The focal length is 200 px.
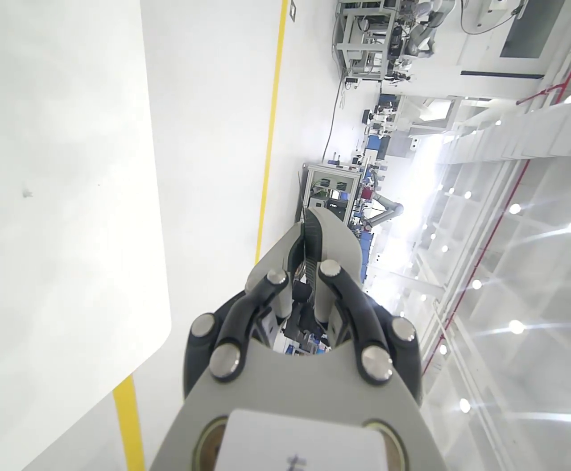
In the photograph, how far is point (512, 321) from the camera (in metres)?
3.691

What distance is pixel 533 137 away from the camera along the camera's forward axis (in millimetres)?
3632

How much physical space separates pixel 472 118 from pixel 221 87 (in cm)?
612.1

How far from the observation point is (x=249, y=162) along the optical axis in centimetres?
189.6

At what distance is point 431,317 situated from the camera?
5525mm

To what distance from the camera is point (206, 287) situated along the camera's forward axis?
1.758 metres

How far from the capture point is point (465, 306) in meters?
4.884

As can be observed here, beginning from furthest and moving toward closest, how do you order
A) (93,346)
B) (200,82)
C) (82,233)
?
(200,82)
(93,346)
(82,233)

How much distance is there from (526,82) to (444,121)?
1519 mm

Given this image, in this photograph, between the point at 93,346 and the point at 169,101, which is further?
the point at 169,101

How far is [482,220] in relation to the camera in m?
4.607

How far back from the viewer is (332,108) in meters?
3.780

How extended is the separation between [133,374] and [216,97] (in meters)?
1.943

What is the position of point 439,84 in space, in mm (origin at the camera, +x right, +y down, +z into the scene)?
(2870, -2864, 4176)

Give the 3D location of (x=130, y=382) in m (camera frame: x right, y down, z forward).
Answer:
(-1.132, 1.070, 1.304)

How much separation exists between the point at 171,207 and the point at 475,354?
237.63 inches

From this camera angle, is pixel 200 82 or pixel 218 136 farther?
pixel 218 136

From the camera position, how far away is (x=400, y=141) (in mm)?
5722

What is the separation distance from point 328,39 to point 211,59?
7.982 ft

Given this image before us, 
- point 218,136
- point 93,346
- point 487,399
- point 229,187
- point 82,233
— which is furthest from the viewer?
point 487,399

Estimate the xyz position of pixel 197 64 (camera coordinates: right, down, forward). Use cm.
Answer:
(-63.0, -93.5, 118.8)

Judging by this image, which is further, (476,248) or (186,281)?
(476,248)

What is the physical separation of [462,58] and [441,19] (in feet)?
6.571
